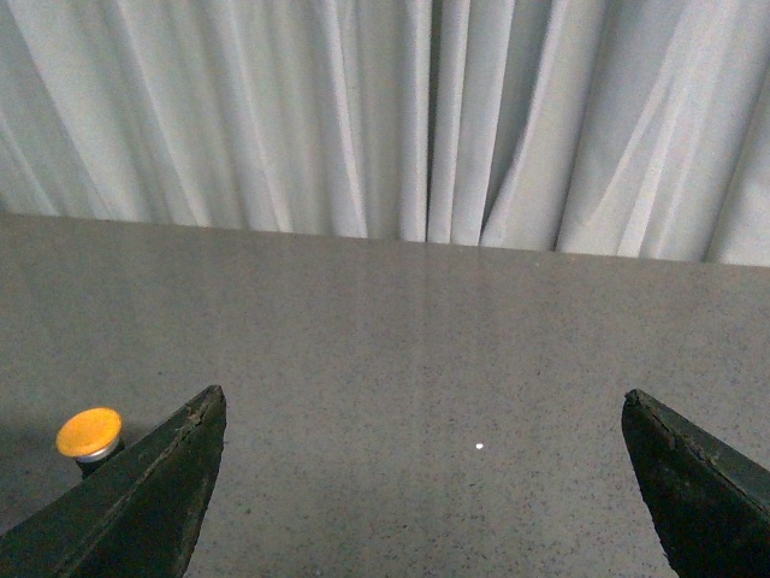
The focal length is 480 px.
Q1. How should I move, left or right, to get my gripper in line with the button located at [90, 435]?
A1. left

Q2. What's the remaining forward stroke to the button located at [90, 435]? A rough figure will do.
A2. 14 cm

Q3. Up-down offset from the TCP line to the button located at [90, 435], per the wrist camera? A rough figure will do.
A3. down by 16 cm

